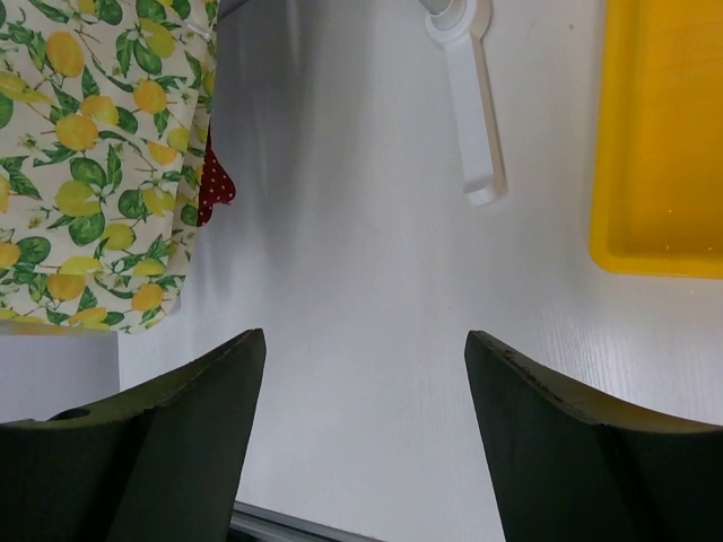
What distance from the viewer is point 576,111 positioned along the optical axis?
1.246 ft

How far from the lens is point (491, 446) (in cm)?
12.3

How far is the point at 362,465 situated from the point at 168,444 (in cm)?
44.9

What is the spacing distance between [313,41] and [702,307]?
19.18 inches

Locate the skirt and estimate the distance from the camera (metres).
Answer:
(103,158), 0.322 metres

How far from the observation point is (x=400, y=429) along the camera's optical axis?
466 mm

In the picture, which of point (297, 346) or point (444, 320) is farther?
point (297, 346)

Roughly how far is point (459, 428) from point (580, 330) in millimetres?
145

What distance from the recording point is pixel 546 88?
39.4 cm

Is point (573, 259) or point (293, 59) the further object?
point (293, 59)

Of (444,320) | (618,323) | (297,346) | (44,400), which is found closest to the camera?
(618,323)

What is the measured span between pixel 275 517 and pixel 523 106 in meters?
0.56

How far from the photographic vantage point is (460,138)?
1.377 feet

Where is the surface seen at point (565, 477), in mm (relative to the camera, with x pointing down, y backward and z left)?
(38, -82, -37)

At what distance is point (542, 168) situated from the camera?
0.39 meters

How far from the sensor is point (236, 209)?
24.55 inches

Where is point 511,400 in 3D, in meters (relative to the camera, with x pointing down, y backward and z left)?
(0.032, -0.110, -0.036)

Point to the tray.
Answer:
(661, 147)

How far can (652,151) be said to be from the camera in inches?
13.25
